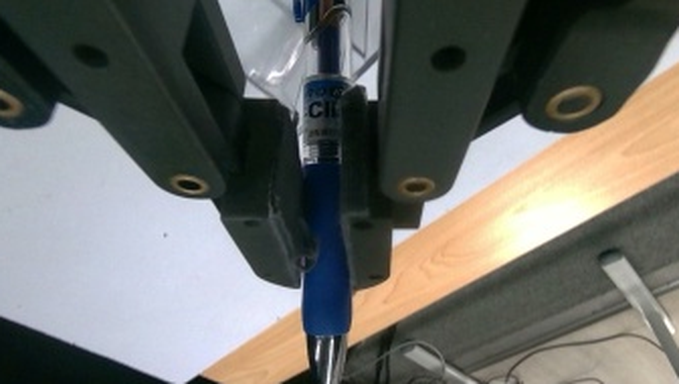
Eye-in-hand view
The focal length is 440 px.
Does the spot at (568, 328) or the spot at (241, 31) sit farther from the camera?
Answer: The spot at (568, 328) is the farther one.
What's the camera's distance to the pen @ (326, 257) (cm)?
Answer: Maybe 10.5 centimetres.
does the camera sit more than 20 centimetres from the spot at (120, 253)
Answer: Yes
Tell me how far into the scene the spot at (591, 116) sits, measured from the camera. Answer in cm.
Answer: The spot at (591, 116) sits about 6.5 centimetres away.
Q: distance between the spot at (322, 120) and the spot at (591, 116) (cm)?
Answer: I'd say 5.9 centimetres.
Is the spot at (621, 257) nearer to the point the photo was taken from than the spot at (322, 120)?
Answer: No
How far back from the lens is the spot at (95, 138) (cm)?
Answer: Somewhere near 29.0 centimetres.
